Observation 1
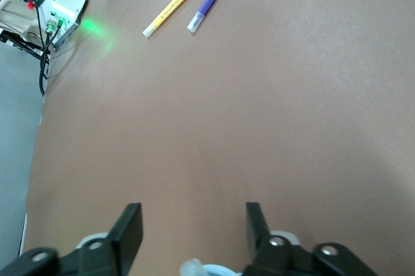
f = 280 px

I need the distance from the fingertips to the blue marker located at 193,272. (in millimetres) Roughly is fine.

Something like 46mm.

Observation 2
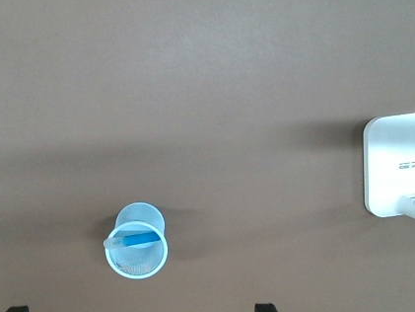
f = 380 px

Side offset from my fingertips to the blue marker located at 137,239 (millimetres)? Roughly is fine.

It's 32mm left.

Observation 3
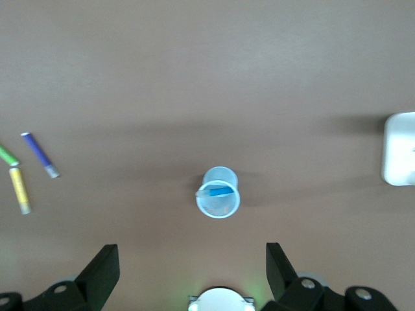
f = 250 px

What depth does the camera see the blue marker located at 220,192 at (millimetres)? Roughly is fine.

565mm from the camera.

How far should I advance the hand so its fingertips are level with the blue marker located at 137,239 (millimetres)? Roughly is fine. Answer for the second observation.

Something like 410mm.

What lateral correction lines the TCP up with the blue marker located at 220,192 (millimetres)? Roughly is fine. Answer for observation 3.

Roughly 41mm right.

